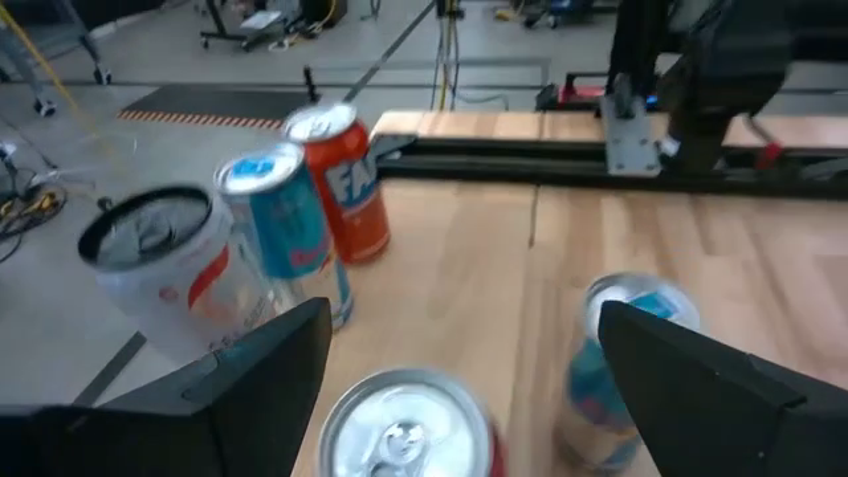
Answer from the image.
Q: Consider two claims. First: the red Coca-Cola can at <411, 428> is farther from the lens than the blue-and-silver can at <599, 439>. Second: the blue-and-silver can at <599, 439> is farther from the lens than the red Coca-Cola can at <411, 428>. Which one is correct, the second claim or the first claim?
A: the second claim
Q: If you ran a tape measure from the lens to each object, which of the blue-and-silver can at <599, 439> or the red Coca-Cola can at <411, 428> would give the smaller reading?
A: the red Coca-Cola can
Q: Someone named the side of the blue-and-silver can at <599, 439> that the blue can at <263, 180> is on and got it wrong. Which side did they name, left or right?
A: right
Q: In image pixel coordinates, with x growing rightward, does the red Coca-Cola can at <411, 428> have a smaller x value than the blue-and-silver can at <599, 439>?
A: yes
Q: Which way would a fan aimed from the blue can at <263, 180> at the red Coca-Cola can at <411, 428> push the air, left or right as seen by the camera?
A: right
Q: If the items were numbered upward starting from the bottom of the picture, which of the blue can at <263, 180> or the red Coca-Cola can at <411, 428> gets the larger number?
A: the blue can
